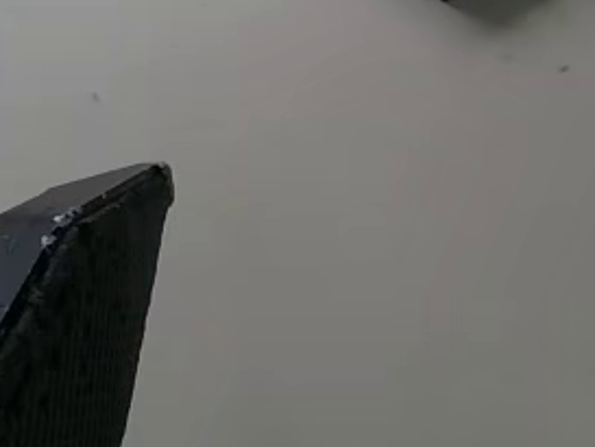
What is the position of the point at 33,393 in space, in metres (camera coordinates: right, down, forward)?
(-0.020, 0.013, 0.069)

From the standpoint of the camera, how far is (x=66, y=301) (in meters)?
0.07

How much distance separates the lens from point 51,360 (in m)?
0.07

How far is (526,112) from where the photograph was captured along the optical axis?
0.687 ft

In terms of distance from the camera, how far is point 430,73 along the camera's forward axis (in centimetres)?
21.3

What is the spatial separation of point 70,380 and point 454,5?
181 millimetres

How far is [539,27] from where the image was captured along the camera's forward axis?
229 mm

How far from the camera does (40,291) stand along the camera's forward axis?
7.1cm

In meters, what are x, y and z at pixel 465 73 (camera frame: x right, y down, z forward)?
(0.043, -0.038, 0.215)

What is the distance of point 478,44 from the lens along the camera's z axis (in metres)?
0.22

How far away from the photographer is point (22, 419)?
68mm

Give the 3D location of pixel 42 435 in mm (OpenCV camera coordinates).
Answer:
(-19, 16, 71)

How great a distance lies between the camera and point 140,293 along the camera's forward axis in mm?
93
